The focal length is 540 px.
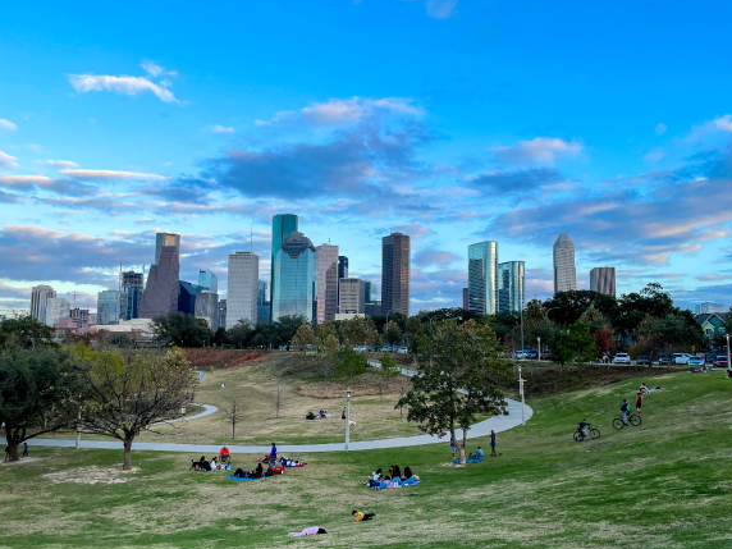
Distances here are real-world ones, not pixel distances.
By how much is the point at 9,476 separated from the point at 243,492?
1529cm

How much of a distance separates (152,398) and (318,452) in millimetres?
11788

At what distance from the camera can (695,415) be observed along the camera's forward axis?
112 feet

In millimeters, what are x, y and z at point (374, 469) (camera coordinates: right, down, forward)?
(483, 11478, 31545)

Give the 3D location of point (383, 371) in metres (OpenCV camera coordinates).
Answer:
(2.48, 14.12, 77.54)

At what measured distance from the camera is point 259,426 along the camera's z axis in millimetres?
54082

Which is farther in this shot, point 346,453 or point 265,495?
point 346,453

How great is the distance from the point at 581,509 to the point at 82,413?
104 feet

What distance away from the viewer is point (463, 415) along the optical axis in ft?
107

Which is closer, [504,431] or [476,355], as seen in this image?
[476,355]

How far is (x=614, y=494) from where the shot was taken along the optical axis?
63.6 ft

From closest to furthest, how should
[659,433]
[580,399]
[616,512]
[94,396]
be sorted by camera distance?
[616,512] → [659,433] → [94,396] → [580,399]

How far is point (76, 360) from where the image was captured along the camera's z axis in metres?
39.5

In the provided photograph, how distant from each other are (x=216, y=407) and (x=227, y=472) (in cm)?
4823

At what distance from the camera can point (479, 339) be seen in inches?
1567

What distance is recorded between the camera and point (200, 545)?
17.2 metres

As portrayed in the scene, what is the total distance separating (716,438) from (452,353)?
14.4 m

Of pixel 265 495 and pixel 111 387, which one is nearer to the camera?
pixel 265 495

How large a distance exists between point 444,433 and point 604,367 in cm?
4635

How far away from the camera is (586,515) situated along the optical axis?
17173 mm

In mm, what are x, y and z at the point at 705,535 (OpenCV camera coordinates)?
(8063, 6211, 12826)

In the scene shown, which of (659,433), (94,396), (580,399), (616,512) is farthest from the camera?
(580,399)

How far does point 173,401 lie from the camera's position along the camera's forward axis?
35.2 m
